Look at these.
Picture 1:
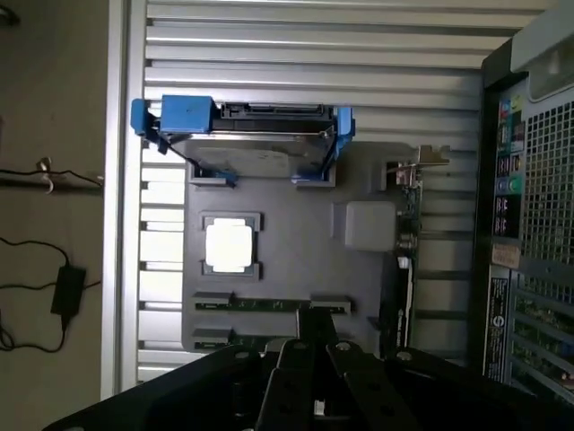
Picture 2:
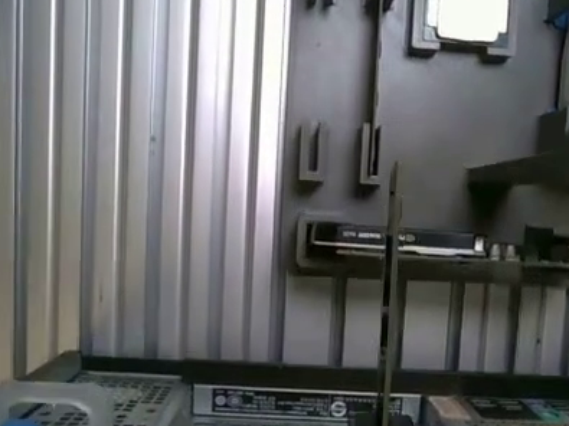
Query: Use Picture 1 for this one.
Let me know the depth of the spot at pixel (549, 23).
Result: It's 241 mm away.
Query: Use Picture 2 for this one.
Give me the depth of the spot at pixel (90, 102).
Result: Maybe 363 mm.
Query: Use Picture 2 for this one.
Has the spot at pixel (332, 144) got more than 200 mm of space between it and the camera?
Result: Yes.
